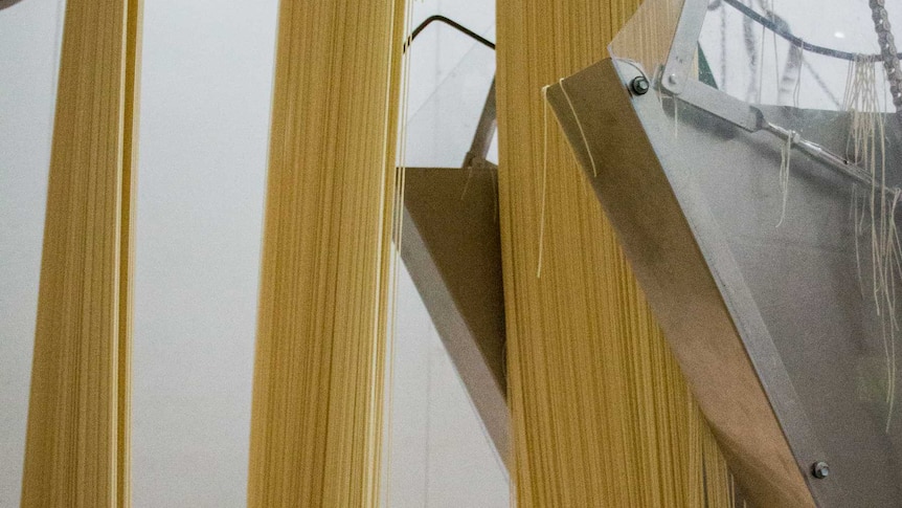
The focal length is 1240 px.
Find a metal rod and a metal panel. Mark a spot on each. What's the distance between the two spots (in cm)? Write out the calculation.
Metal rod: pixel (451, 25), depth: about 192.7 cm
Metal panel: pixel (461, 279), depth: about 168.6 cm
Gap in the image plane: about 39.0 cm
Depth gap = 192.7 - 168.6 = 24.1 cm
Straight-line distance = sqrt(gap in the image plane^2 + depth gap^2) = sqrt(39.0^2 + 24.1^2) = 45.8 cm
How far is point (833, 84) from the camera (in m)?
1.387
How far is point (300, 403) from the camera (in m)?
1.511
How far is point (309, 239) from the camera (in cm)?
152.6
